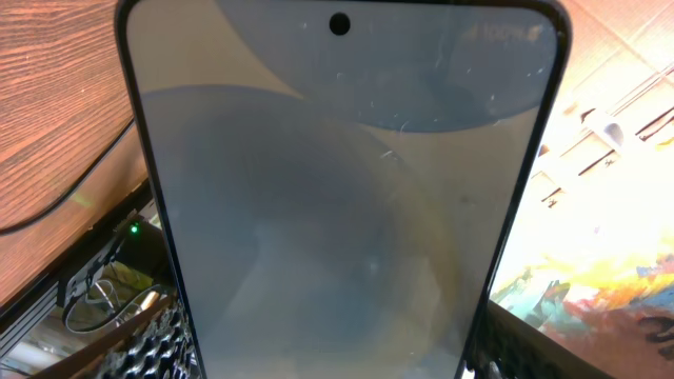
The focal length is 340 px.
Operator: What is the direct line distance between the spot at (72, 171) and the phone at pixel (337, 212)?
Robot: 33.7 cm.
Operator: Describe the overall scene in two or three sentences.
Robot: A flat, dark-edged panel with a rounded top and a small round hole fills the middle of the view, with scratches and soft curved shapes on its grey surface. To the left are a wood-grain surface, a black cable and a small green light among some wires. To the right is a bright, overexposed area with patches of colour that look like paint.
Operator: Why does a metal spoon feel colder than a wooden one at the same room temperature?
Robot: Metal conducts heat away from your hand faster than wood does.
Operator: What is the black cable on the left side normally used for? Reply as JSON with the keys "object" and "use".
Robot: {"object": "black cable", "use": "carrying power or data between devices"}
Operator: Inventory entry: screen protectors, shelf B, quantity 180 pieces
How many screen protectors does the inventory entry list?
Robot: The entry lists 180 pieces.
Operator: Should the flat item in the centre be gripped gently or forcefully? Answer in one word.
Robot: Gently
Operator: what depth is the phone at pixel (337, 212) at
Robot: 7.1 cm.
